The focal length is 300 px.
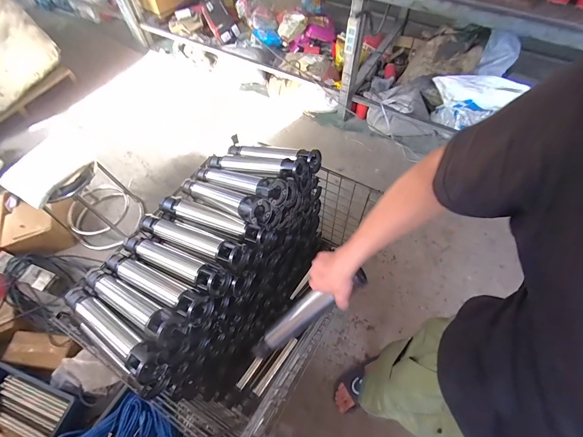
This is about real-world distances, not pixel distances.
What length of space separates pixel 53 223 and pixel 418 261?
6.268 feet

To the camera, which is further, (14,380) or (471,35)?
(471,35)

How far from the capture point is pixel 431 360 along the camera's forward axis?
1.686 ft

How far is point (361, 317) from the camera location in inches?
55.91

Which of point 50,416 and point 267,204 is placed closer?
point 267,204

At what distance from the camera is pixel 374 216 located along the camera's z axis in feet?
1.568

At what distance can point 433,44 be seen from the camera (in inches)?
80.96

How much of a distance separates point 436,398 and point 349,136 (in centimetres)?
176.9

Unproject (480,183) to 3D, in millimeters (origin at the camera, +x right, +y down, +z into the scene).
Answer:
(173, -32, 271)

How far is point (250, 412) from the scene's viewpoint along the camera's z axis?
42.62 inches

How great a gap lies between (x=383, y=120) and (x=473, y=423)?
6.188ft

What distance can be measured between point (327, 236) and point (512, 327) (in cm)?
105.0

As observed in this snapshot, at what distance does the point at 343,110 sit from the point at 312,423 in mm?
1821

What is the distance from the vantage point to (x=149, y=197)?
188.6 centimetres

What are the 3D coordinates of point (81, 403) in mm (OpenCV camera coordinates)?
(-844, 746, 1196)

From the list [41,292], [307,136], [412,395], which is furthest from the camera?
[307,136]

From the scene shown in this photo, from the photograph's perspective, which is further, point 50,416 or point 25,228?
point 25,228

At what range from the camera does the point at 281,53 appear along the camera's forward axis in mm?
2480

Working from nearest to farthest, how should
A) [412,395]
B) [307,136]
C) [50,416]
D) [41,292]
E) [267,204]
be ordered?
[412,395]
[267,204]
[50,416]
[41,292]
[307,136]

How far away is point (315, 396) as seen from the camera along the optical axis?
127.9 cm

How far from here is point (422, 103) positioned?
2.005 metres

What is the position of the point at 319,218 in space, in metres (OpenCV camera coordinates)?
(0.121, 0.001, 1.285)

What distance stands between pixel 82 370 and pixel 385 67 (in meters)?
2.622
